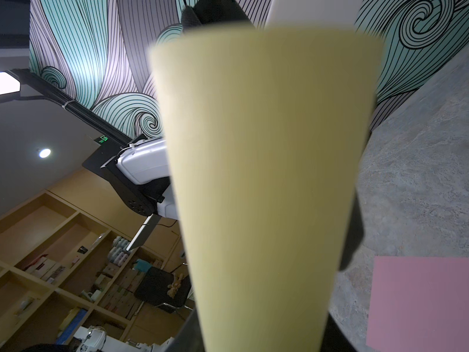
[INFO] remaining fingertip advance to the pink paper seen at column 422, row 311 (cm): 8.4
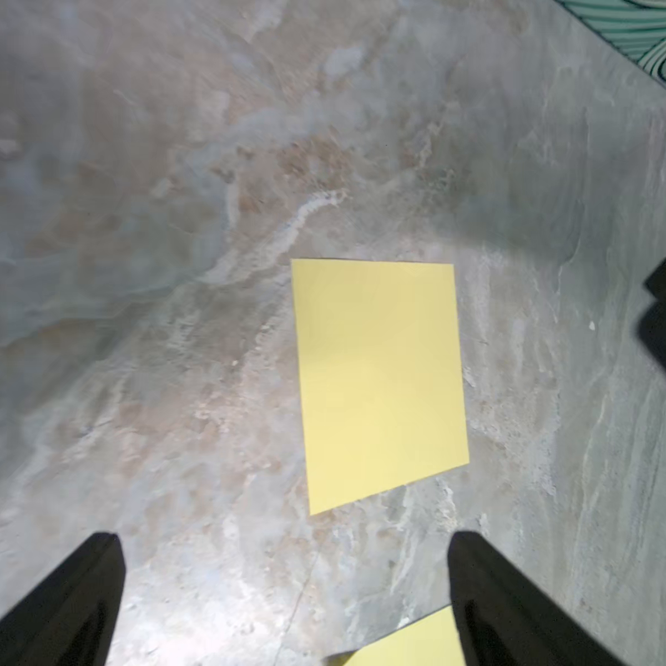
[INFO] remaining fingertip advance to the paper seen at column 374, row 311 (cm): 13.2
